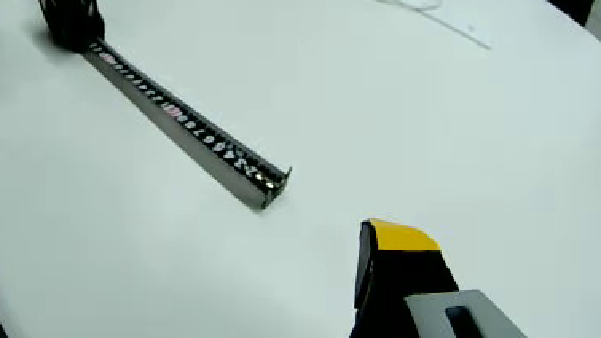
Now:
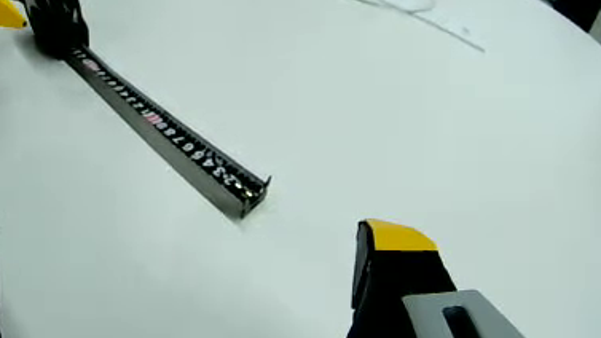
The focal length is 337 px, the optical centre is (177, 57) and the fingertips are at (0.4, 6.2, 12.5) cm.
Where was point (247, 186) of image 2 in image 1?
[268, 177]
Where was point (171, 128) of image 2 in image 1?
[191, 121]
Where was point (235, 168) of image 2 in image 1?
[255, 159]
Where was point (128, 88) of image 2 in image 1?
[146, 81]
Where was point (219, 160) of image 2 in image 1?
[239, 152]
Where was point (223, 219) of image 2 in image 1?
[244, 210]
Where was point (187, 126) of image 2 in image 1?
[206, 119]
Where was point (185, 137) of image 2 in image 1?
[206, 130]
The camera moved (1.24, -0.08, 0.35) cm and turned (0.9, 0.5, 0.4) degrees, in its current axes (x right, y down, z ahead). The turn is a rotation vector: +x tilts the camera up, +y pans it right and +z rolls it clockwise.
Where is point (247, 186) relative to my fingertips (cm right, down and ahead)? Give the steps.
In image 1: (268, 177)
Lens distortion: too large to triangulate
Depth by eye ≈ 19.5 cm
Right of the camera ≈ 4.3 cm
Down from the camera ≈ 8.0 cm
From the fingertips = (right, down, depth) - fingertips = (4.3, 8.0, 19.5) - (0.4, 6.2, 12.5) = (3.9, 1.8, 7.0) cm
Between the fingers? no
